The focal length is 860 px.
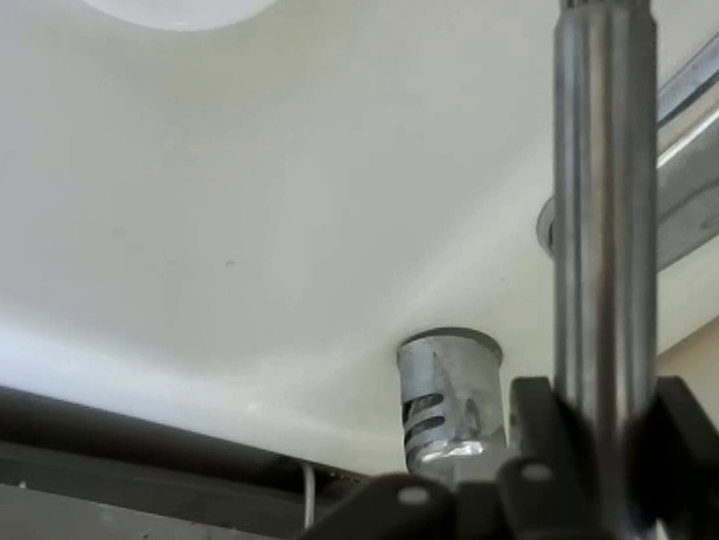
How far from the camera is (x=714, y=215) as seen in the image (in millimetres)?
289

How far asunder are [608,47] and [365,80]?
0.934ft

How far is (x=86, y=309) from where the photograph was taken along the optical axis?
376 millimetres

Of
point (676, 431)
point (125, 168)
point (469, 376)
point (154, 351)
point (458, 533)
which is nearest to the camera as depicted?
point (458, 533)

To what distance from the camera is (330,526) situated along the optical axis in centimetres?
11.2

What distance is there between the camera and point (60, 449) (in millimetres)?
404

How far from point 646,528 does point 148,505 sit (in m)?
0.284

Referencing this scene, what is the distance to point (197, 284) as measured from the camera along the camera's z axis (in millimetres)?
408

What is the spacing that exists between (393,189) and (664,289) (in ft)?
0.406

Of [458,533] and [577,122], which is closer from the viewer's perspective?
[458,533]

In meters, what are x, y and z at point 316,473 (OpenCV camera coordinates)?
(-0.022, 0.106, 0.442)

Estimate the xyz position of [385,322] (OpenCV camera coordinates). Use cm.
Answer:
(1.2, 2.3, 36.7)

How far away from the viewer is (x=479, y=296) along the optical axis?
0.347 metres

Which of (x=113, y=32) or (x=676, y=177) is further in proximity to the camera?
(x=113, y=32)

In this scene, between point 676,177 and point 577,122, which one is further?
point 676,177

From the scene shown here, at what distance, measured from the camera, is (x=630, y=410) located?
15.2 cm

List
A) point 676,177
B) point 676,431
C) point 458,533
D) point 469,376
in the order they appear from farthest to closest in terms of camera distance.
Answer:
point 469,376, point 676,177, point 676,431, point 458,533

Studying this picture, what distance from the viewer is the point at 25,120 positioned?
0.410 metres

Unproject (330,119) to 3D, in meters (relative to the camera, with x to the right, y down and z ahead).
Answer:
(-0.013, -0.074, 0.435)

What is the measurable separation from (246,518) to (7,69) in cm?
23.5

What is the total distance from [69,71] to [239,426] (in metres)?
0.188

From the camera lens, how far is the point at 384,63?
431mm

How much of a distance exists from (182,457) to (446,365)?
148 mm
